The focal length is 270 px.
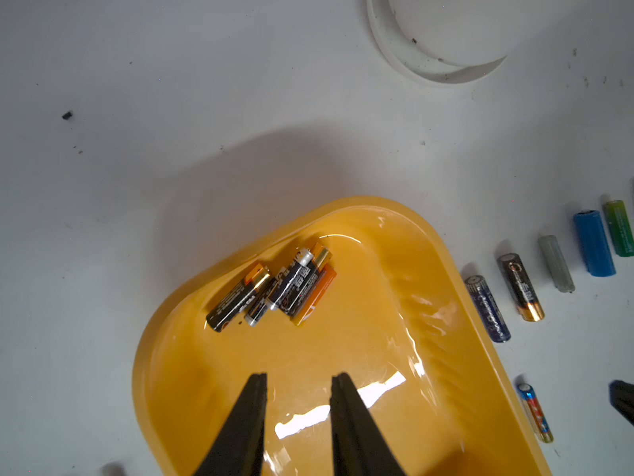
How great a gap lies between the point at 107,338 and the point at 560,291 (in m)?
0.341

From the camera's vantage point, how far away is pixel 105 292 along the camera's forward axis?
171 millimetres

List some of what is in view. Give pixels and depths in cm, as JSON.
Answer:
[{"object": "storage box", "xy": [336, 342], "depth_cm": 19.5}, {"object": "clustered batteries", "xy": [287, 288], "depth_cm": 17.0}]

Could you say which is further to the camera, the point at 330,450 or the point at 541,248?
the point at 541,248

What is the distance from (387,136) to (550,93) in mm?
142

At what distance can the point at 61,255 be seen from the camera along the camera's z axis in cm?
16.6

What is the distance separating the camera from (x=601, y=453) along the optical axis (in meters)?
0.236

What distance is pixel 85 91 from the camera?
0.547 feet

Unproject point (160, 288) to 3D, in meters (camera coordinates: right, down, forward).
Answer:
(-0.107, 0.032, 0.176)

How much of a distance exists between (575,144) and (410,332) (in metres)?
0.197

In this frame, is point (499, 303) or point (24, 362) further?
point (499, 303)

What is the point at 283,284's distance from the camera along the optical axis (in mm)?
171

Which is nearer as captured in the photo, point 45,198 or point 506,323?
point 45,198

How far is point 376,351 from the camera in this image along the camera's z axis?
200mm

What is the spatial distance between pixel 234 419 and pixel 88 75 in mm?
218

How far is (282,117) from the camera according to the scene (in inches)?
7.43

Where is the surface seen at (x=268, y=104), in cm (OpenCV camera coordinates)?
(-3.5, -8.9, 18.7)

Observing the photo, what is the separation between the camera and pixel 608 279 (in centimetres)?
23.5
